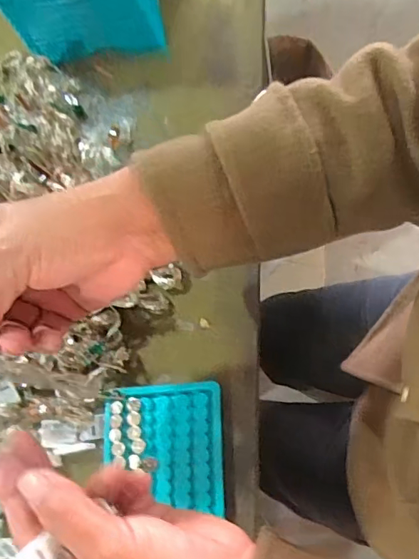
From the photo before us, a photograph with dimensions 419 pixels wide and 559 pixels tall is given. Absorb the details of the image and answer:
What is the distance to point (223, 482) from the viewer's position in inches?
13.76

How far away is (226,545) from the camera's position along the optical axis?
22.2 cm

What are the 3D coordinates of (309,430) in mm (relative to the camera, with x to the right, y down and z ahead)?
(123, 189, 537)

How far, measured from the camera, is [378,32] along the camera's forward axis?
1.505 metres

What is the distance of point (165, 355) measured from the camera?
0.415 meters

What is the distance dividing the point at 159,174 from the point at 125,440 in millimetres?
211

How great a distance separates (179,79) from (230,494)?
0.411 meters

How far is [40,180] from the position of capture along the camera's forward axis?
18.09 inches

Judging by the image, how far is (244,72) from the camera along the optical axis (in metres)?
0.523

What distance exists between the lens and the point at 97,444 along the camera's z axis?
0.390m

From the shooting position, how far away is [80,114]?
0.531 meters

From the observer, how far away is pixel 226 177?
286 millimetres

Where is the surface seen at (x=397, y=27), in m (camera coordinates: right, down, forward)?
(0.577, -0.721, 1.487)

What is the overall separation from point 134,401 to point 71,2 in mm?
367

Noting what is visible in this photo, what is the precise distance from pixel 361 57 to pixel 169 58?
0.972 ft

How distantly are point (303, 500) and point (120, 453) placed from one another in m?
0.259

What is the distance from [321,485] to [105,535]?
366mm

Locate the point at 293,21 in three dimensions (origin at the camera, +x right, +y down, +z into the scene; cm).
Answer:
(26.2, -68.8, 146.6)
